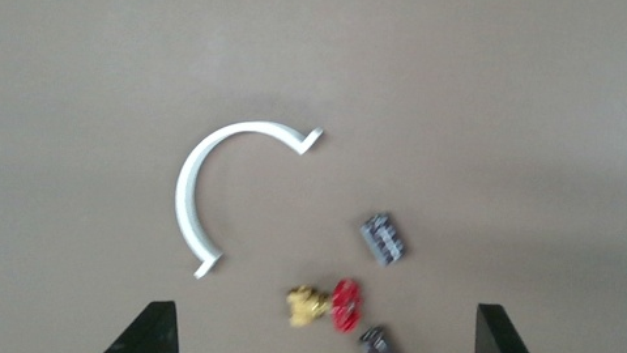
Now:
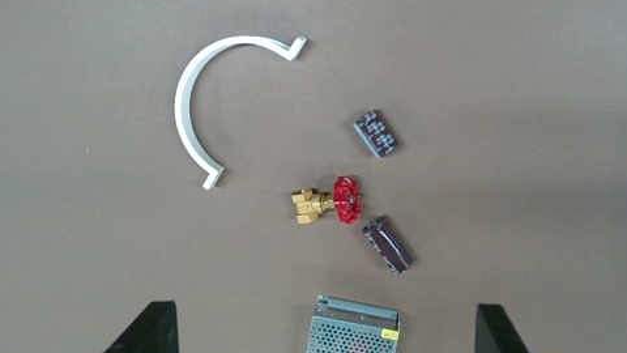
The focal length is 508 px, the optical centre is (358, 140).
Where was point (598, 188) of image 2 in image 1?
[617, 321]
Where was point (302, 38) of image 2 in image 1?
[318, 130]
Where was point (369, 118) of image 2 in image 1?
[379, 221]
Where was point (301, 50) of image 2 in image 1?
[315, 142]
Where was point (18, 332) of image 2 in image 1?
out of view
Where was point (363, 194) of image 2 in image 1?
[365, 299]
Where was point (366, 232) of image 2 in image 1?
[364, 340]
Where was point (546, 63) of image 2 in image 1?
[570, 182]
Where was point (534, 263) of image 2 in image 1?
out of view
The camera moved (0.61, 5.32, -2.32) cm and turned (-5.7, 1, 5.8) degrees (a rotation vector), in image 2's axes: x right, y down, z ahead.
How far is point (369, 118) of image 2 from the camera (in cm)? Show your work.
Same point in image 1: (379, 221)
Lens distortion: small
Without the rotation = (379, 221) rotated by (5.7, -1, -5.8) degrees = (375, 168)
Parallax in y = 168 - 118 = 50 px
Pixels from centre = 168 - 140 = 28 px
Depth = (focal length * move down - pixels from centre * move ahead) / parallax = (508 * 5.32 - 28 * (-2.32)) / 50 = (2702.56 - (-64.96)) / 50 = 2767.52 / 50 = 55.4 cm
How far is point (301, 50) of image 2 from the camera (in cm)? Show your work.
Same point in image 1: (315, 142)
Lens distortion: small
Without the rotation = (315, 142) rotated by (5.7, -1, -5.8) degrees = (304, 96)
Parallax in y = 96 - 50 = 46 px
Pixels from centre = 96 - 140 = -44 px
Depth = (focal length * move down - pixels from centre * move ahead) / parallax = (508 * 5.32 - (-44) * (-2.32)) / 46 = (2702.56 - 102.08) / 46 = 2600.48 / 46 = 56.5 cm
